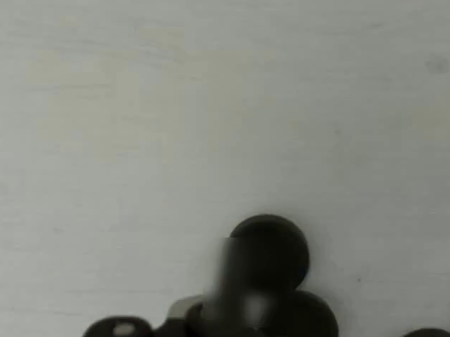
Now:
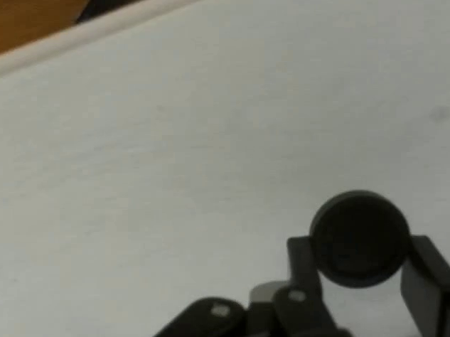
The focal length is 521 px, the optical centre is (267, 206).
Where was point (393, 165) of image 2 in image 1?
[364, 97]
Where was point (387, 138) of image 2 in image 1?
[369, 63]
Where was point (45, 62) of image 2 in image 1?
out of view
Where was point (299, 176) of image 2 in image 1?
[260, 66]
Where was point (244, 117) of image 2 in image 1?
out of view
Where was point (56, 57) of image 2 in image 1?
out of view
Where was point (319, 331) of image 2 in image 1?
on the gripper
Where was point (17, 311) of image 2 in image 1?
out of view
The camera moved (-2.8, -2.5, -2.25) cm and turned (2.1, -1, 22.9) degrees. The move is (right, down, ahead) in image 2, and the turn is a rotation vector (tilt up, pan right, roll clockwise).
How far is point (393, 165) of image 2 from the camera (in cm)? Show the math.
Match in image 1: (364, 97)
Lens distortion: small
Corrected for the turn = (364, 97) rotated by (-2.1, 1, -22.9) degrees = (326, 85)
Shift in y = 85 - 165 = -80 px
Pixels from centre = 85 - 206 = -121 px
Depth = (focal length * move down - pixels from centre * move ahead) / shift = (521 * (-2.5) - (-121) * (-2.25)) / (-80) = (-1302.5 - 272.25) / (-80) = -1574.75 / (-80) = 19.7 cm
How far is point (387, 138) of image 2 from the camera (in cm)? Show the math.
Match in image 1: (369, 63)
Lens distortion: small
Corrected for the turn = (369, 63) rotated by (-2.1, 1, -22.9) degrees = (318, 53)
Shift in y = 53 - 138 = -85 px
Pixels from centre = 53 - 206 = -153 px
Depth = (focal length * move down - pixels from centre * move ahead) / shift = (521 * (-2.5) - (-153) * (-2.25)) / (-85) = (-1302.5 - 344.25) / (-85) = -1646.75 / (-85) = 19.4 cm
